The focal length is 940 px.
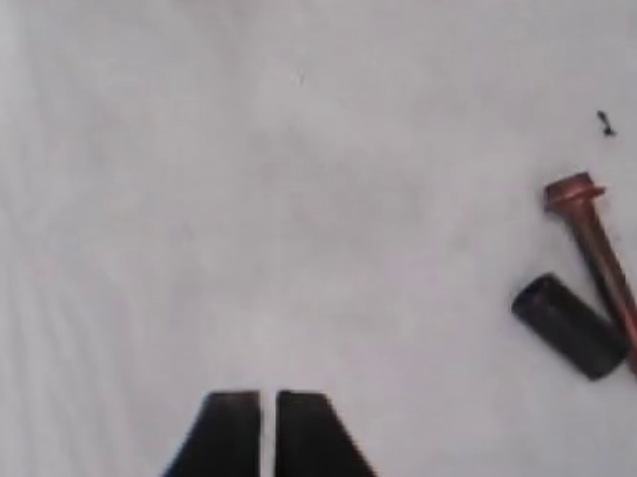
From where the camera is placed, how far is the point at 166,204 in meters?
0.289

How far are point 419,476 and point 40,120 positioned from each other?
6.28 inches

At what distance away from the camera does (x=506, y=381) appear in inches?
12.09

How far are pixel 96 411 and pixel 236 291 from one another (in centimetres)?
5.5

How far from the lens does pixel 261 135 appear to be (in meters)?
0.303

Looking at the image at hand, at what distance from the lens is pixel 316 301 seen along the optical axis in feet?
0.971

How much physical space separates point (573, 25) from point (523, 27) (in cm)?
1.9

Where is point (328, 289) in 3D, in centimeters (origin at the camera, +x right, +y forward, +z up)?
(0.3, 29.8, -1.6)

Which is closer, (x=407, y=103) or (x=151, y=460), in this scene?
(x=151, y=460)

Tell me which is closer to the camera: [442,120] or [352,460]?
[352,460]

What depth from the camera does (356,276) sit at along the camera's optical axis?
301 mm

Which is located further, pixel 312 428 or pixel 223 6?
pixel 223 6

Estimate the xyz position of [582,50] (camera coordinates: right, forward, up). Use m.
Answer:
(0.094, 0.343, 0.068)

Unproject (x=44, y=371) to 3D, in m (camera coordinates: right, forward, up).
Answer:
(-0.079, 0.269, -0.039)

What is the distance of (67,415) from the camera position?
0.268 meters

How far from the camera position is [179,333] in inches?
11.10

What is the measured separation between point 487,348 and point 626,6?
0.463ft

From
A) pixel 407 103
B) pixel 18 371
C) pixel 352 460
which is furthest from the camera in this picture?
pixel 407 103

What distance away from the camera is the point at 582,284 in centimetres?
32.1

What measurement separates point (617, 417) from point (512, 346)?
0.041m

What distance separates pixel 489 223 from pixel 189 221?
10.1 centimetres

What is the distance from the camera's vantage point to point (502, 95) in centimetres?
33.0

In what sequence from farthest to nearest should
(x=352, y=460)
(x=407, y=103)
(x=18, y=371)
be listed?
(x=407, y=103) → (x=18, y=371) → (x=352, y=460)
